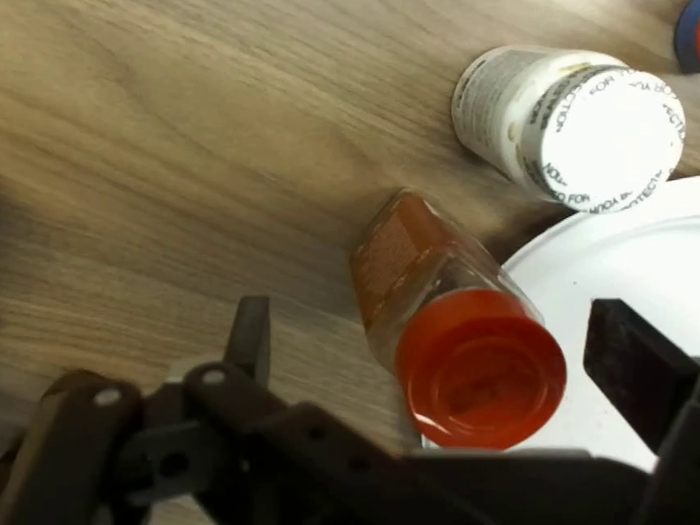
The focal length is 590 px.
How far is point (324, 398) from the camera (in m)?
0.28
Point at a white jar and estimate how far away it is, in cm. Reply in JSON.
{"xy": [573, 120], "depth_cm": 15.7}
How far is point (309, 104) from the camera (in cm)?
23.5
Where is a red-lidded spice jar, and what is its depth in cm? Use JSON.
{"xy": [468, 349], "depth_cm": 14.8}
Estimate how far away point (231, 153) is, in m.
0.24
